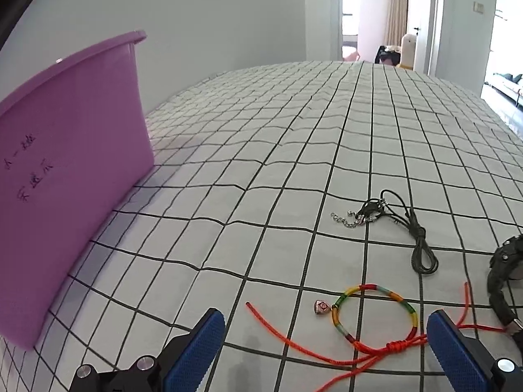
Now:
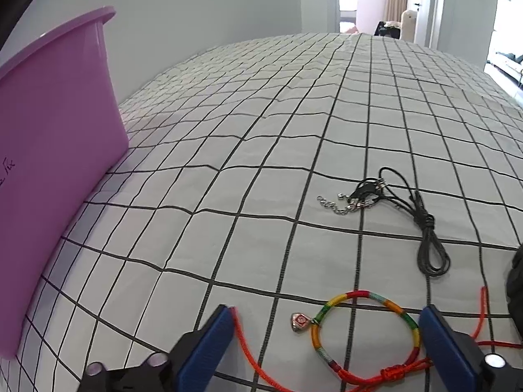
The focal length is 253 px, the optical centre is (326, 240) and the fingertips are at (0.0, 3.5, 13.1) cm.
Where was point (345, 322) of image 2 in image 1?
[357, 307]
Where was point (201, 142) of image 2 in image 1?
[226, 164]
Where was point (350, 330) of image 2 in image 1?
[361, 312]
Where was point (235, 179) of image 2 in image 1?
[260, 198]
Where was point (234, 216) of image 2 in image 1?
[263, 227]
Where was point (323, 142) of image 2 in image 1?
[334, 168]
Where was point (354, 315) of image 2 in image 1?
[362, 301]
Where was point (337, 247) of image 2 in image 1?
[348, 252]
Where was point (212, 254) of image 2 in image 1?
[245, 257]
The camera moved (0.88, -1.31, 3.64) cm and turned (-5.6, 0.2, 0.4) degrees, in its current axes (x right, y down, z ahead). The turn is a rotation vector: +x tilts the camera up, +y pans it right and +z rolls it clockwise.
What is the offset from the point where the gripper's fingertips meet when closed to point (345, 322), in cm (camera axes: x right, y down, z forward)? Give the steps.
In image 1: (357, 307)
Lens distortion: small
Without the rotation = (357, 307) rotated by (5.6, -0.2, -0.4) degrees = (356, 281)
Disparity in y = 281 - 322 = -41 px
Pixels from centre = 281 - 240 = 41 px
Depth = (focal length * move down - pixels from centre * move ahead) / disparity = (253 * (-1.31) - 41 * 3.64) / (-41) = (-331.43 - 149.24) / (-41) = -480.67 / (-41) = 11.7 cm
Right of the camera = (x - centre x) * depth / focal length = (345 - 326) * 11.7 / 253 = 0.9 cm
Down from the camera = (y - centre y) * depth / focal length = (322 - 240) * 11.7 / 253 = 3.8 cm
From the fingertips = (right, down, depth) - fingertips = (0.9, 3.8, 11.7) - (0.0, 3.5, 13.1) = (0.9, 0.3, -1.4) cm
Would closing now pinch that exact spot? yes
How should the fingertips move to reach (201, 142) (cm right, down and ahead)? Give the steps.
In image 1: (226, 164)
Lens distortion: too large to triangulate
Depth ≈ 21.3 cm
Right of the camera ≈ -12.3 cm
Down from the camera ≈ -9.6 cm
From the fingertips = (right, down, depth) - fingertips = (-12.3, -9.6, 21.3) - (0.0, 3.5, 13.1) = (-12.3, -13.1, 8.2) cm
Would closing now pinch that exact spot? no
